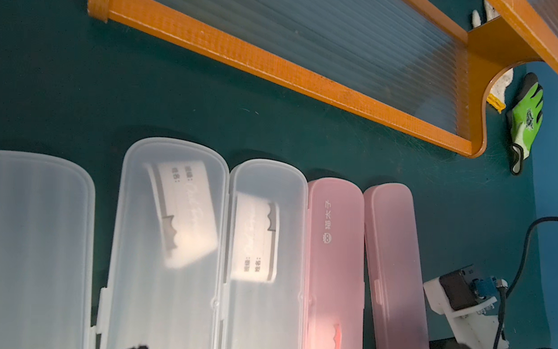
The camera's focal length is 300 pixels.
What's the depth to the point at 410,91? Roughly 0.367 m
Quick check: how far is the point at 124,185 from the point at 180,269? Roughly 0.064 m
Please estimate how far the point at 410,91 lies from the point at 62,264. Roughly 0.373 m
Is the point at 244,152 farther from the camera than the point at 124,185? Return a boolean. True
Could you estimate how far the point at 547,94 is from the camera? Roughly 0.602 m
Say whether the point at 180,269 is located less than 0.27 m from the camera that shot this. Return a boolean. True
Looking at this photo, what's the depth of the point at 62,264? Roughly 0.184 m
The point at 328,43 — depth? Roughly 0.305 m
